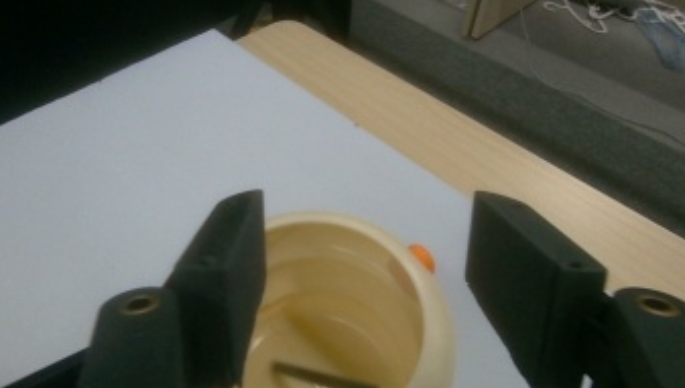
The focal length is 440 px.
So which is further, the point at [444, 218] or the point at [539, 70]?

point at [539, 70]

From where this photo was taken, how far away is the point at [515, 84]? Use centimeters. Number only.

160.3

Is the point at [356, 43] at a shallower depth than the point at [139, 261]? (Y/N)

N

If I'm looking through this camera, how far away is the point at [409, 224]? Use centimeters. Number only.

30.2

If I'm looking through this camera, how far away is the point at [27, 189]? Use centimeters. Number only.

30.4

